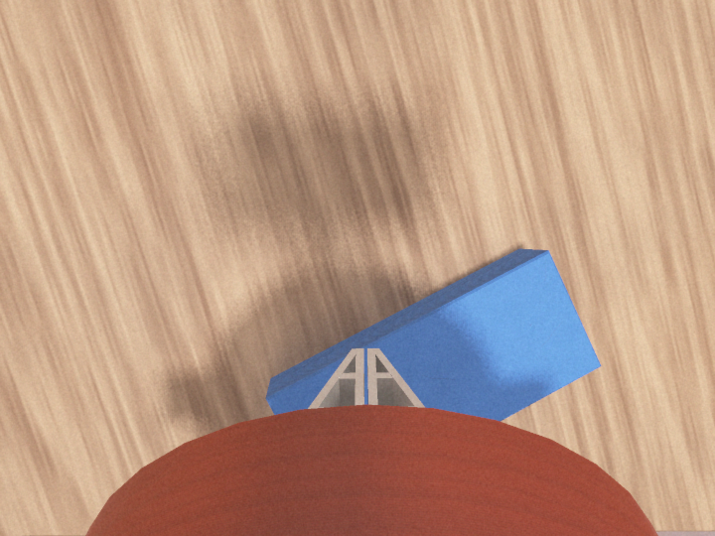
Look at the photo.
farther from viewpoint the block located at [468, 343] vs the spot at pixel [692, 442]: spot at pixel [692, 442]
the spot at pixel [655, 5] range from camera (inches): 6
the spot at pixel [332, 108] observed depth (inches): 6
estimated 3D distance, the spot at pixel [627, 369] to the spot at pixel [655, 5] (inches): 5
